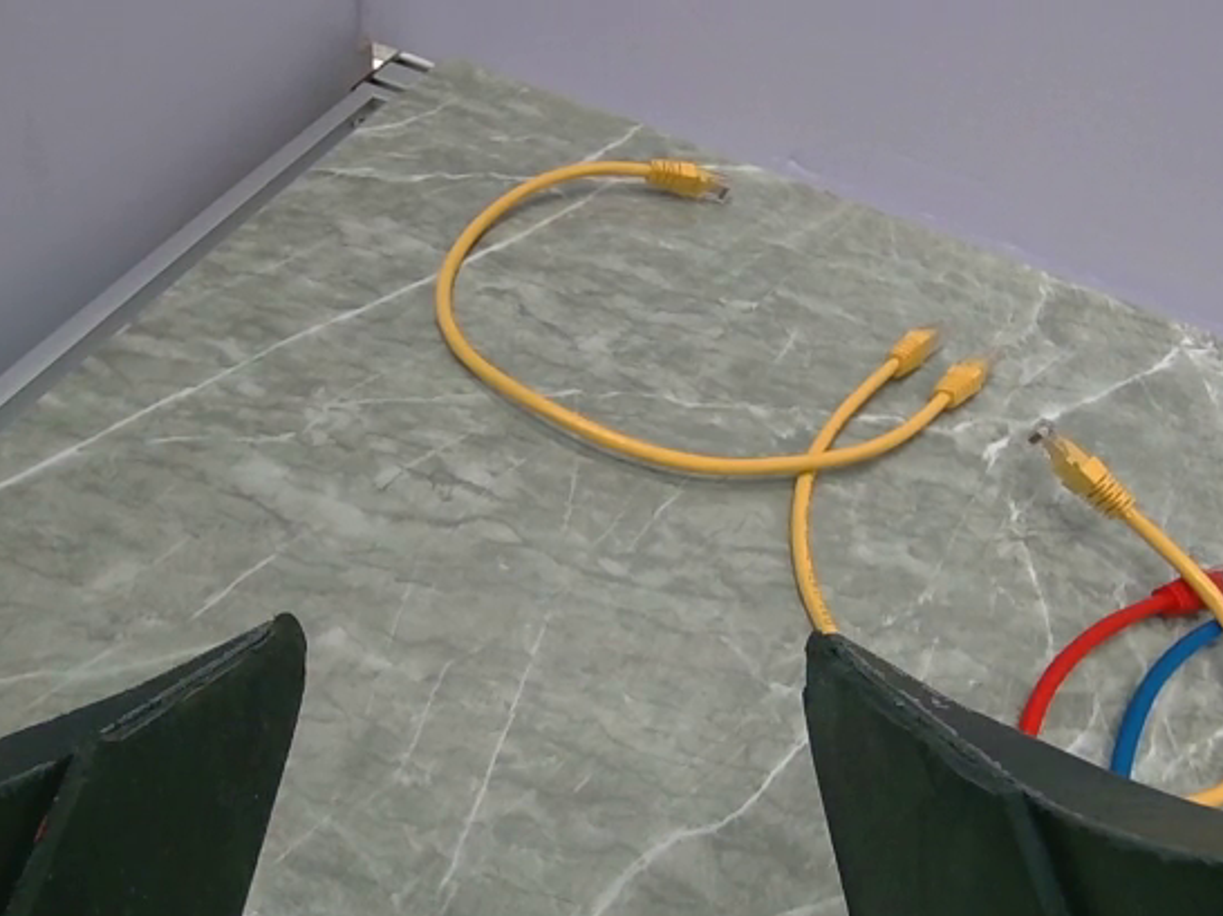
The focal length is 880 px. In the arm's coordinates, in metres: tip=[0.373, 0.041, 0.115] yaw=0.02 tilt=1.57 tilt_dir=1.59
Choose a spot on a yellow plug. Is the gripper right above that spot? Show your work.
Yellow plug: at (915, 348)
Going straight down, the gripper lands at: (490, 856)
Offset right in the picture ≈ 0.159 m
Offset up in the picture ≈ 0.220 m
Picture right, in the arm's axes = (cos(yaw), sin(yaw)) = (cos(0.02), sin(0.02)) = (1.000, 0.020)
Picture up, in the arm's axes = (-sin(yaw), cos(yaw)) = (-0.020, 1.000)
Move = offset right · picture right + offset up · picture up = 0.159 · (1.000, 0.020) + 0.220 · (-0.020, 1.000) = (0.155, 0.223) m
Goal = tip + move = (0.373, 0.041) + (0.155, 0.223) = (0.528, 0.264) m
Length of the move = √(0.155² + 0.223²) = 0.272 m
Lined up (within 0.02 m)? 0.272 ≥ 0.02, so no
